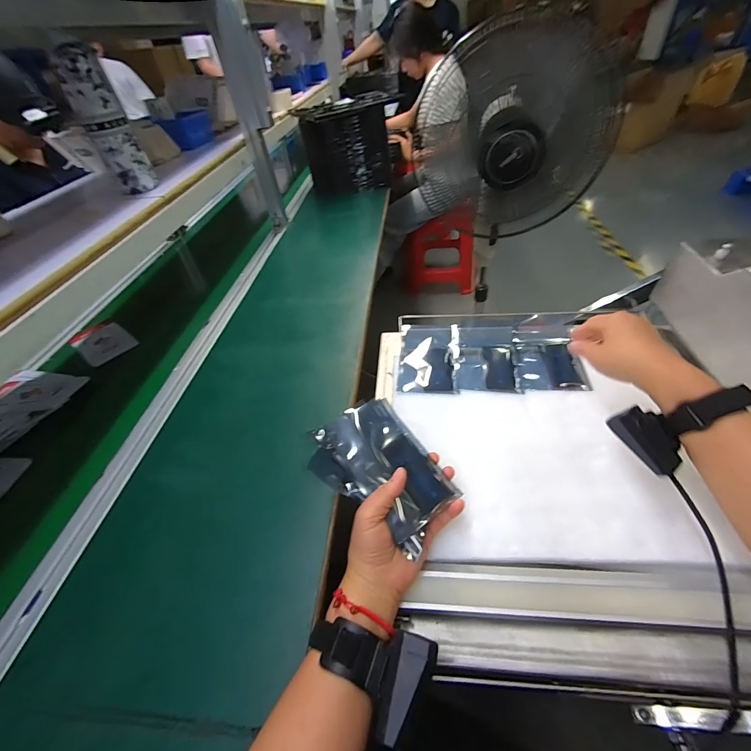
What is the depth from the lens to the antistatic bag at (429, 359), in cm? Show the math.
Opposite edges: (425, 326), (425, 393)
Physical size across the view ≈ 11.2 cm
Size in the image = 393 - 326 = 67 px
Focal length ≈ 340 px
Depth = focal length * physical size / size in the image = 340 * 11.2 / 67 = 56.8 cm
